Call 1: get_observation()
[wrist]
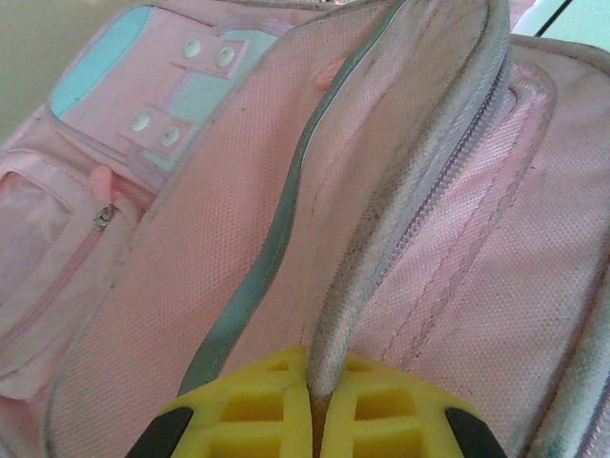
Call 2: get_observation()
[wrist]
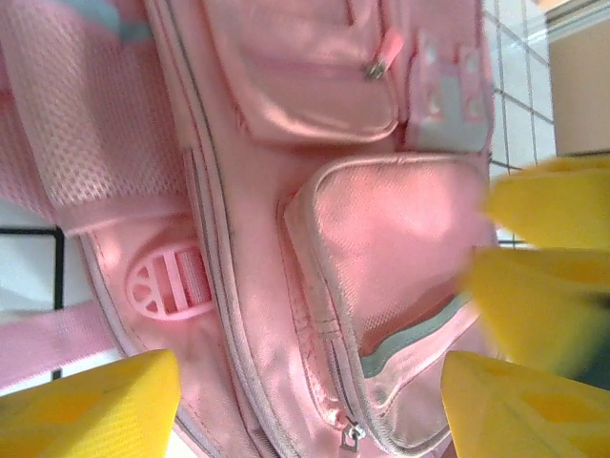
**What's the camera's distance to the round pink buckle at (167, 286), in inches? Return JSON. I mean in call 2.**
{"result_in": 6.4}

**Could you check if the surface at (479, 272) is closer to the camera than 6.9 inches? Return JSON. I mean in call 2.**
{"result": true}

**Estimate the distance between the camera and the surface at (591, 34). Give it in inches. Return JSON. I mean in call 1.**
{"result_in": 10.4}

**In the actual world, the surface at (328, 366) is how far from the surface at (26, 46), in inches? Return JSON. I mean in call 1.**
{"result_in": 15.5}

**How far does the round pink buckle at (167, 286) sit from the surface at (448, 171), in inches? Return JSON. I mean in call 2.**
{"result_in": 7.6}

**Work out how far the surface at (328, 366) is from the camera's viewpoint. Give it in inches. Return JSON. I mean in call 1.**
{"result_in": 2.9}

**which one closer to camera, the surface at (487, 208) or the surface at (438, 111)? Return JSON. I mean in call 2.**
{"result": "surface at (487, 208)"}

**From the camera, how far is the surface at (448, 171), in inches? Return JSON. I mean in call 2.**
{"result_in": 10.1}

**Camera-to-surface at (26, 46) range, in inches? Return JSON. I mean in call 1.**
{"result_in": 12.7}

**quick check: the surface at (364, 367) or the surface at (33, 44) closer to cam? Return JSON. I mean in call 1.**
{"result": "surface at (364, 367)"}

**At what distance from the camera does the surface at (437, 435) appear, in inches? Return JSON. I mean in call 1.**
{"result_in": 2.2}

